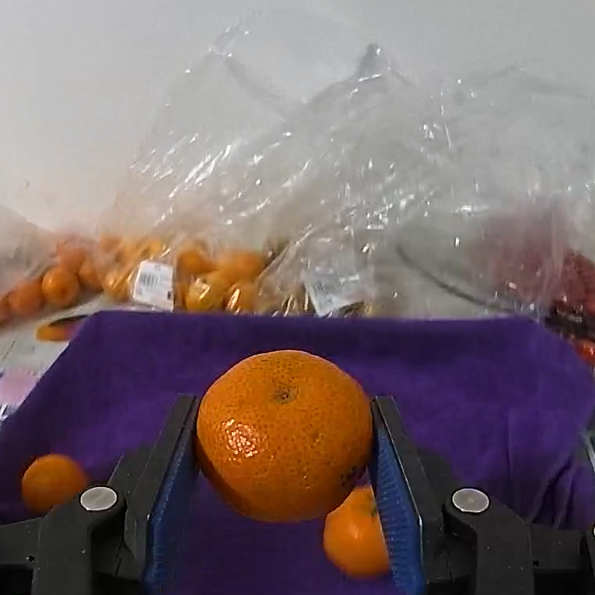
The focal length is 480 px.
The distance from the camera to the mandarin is 9.5cm.
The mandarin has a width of 3.9cm.
